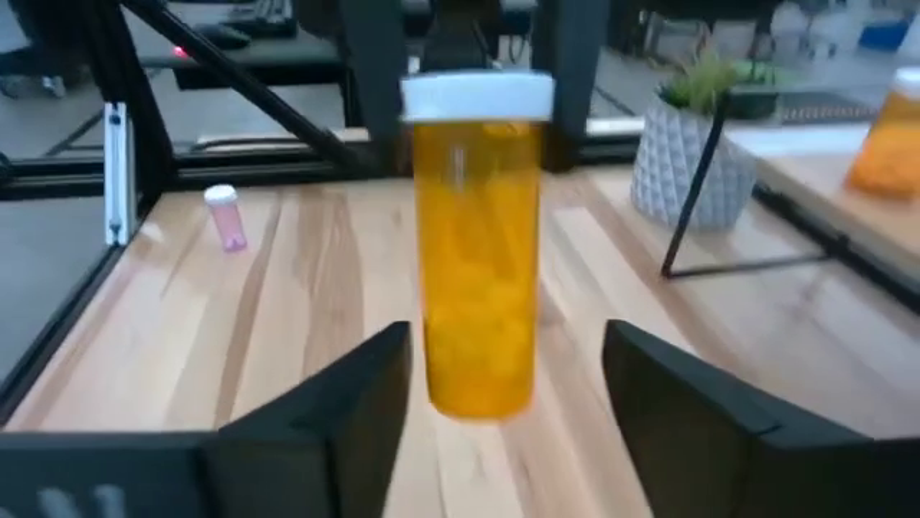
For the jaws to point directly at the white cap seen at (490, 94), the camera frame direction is up.
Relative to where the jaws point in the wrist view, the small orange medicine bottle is 6 mm up.
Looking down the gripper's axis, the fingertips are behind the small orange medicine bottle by 187 mm.
